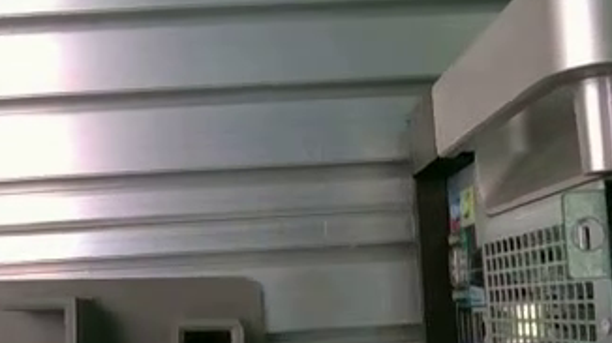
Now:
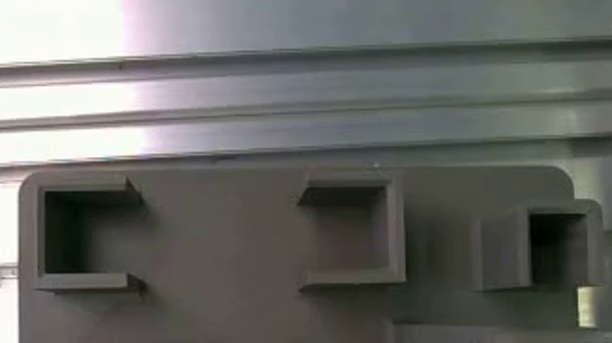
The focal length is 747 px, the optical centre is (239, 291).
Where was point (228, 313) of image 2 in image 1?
out of view
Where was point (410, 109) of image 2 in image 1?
[124, 228]
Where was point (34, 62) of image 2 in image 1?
out of view
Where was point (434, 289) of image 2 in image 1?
out of view
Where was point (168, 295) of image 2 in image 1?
out of view
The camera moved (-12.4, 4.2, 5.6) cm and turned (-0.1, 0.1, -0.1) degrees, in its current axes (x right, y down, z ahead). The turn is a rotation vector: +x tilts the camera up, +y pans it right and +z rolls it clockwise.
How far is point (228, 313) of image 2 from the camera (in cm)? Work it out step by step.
Match in image 1: out of view, so can't triangulate
Depth ~ 28.8 cm
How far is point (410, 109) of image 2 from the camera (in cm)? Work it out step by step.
Match in image 1: (124, 228)
Lens distortion: small
Corrected for the turn = (124, 228) rotated by (0.1, -0.1, 0.1) degrees = (123, 226)
Disparity in x = 123 - 410 = -287 px
Pixels from centre = 123 - 239 = -116 px
Depth = (focal length * move right - pixels from centre * move ahead) / disparity = (747 * (-12.4) - (-116) * 5.6) / (-287) = (-9262.8 - (-649.6)) / (-287) = -8613.2 / (-287) = 30.0 cm
